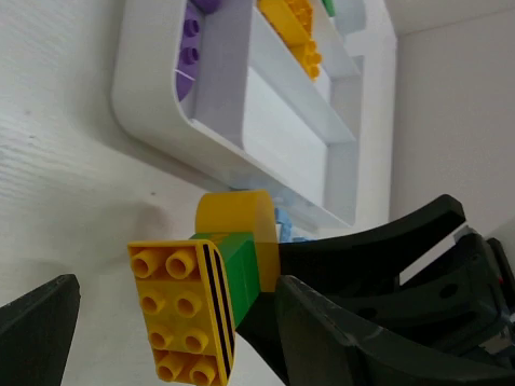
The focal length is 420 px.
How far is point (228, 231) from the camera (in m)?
0.207
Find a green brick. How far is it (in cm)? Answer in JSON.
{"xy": [235, 247], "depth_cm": 18.7}
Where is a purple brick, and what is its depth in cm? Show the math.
Pixel: (188, 56)
Endpoints: (184, 96), (192, 7)
Span in the image = sqrt((192 - 184)^2 + (96 - 7)^2) = 89 px
Real span: about 5.1 cm
Depth = focal length * real span / span in the image = 420 * 5.1 / 89 = 24.1 cm
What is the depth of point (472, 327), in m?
0.155
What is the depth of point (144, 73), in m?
0.201
